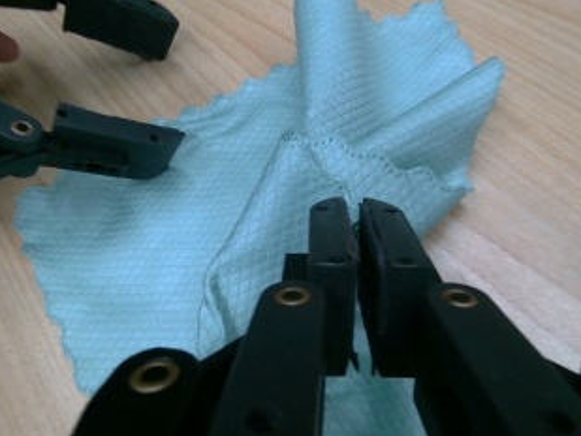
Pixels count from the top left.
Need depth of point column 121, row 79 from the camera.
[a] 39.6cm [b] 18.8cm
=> b
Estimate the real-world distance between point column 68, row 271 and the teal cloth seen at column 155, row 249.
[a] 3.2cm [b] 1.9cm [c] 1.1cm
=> a
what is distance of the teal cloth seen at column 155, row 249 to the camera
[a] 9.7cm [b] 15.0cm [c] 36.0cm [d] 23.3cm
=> b
